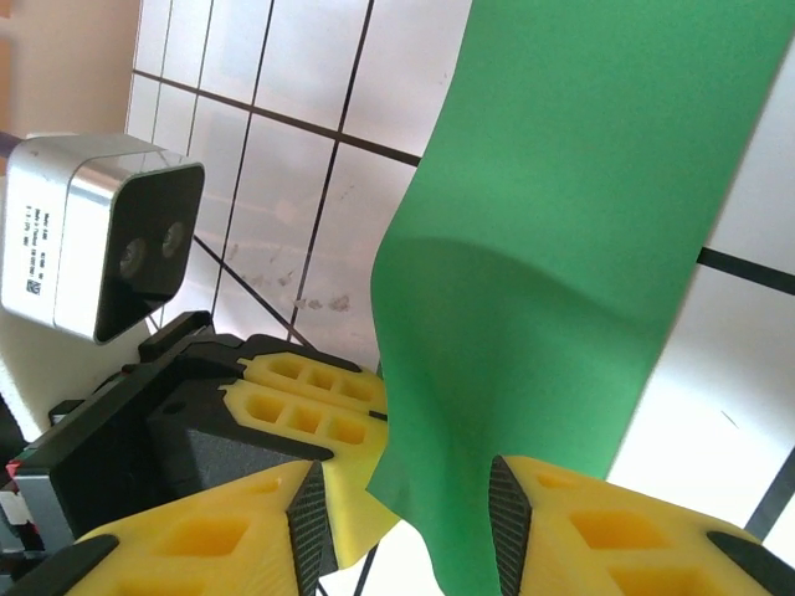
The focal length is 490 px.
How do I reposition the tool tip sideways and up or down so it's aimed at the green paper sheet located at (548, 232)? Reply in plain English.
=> 4.3 centimetres right and 2.6 centimetres up.
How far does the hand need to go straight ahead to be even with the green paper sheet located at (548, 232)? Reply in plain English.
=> 7.3 centimetres ahead.
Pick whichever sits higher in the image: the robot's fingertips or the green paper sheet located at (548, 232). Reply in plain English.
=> In the image, the green paper sheet located at (548, 232) appears higher than the robot's fingertips.
